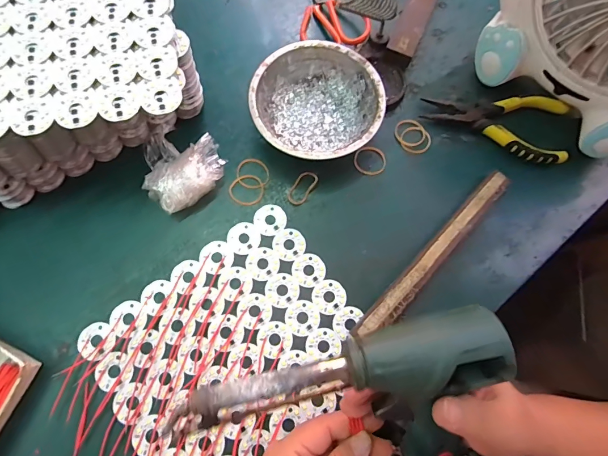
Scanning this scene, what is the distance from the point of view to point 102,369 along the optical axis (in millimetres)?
296

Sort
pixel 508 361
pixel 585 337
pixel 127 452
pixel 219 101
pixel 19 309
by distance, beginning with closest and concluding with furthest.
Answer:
pixel 508 361
pixel 127 452
pixel 19 309
pixel 219 101
pixel 585 337

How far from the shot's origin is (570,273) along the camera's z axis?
2.518ft

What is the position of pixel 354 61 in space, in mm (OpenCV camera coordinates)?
(51, -166, 348)

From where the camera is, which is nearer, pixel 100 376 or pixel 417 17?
pixel 100 376

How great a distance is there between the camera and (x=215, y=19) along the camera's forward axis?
0.400m

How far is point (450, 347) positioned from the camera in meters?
0.181

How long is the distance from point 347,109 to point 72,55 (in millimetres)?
247

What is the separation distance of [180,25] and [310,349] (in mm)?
371

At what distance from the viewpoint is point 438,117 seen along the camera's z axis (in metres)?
0.369

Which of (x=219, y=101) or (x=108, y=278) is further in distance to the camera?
(x=219, y=101)

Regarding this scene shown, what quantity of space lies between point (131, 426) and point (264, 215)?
208 millimetres

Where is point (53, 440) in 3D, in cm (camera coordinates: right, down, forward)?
(-20.1, 17.1, 28.0)

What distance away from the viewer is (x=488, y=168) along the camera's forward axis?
1.192 ft

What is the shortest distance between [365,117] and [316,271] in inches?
6.44

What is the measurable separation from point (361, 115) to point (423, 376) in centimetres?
26.5

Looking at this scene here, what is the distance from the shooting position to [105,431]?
0.284 meters

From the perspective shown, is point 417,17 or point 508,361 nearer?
point 508,361

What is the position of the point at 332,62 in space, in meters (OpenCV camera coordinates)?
(0.030, -0.172, 0.362)

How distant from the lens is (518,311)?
882 millimetres

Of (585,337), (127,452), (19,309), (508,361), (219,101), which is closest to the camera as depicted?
(508,361)

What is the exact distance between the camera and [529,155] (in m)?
0.357

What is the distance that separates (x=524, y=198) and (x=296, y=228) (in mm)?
232
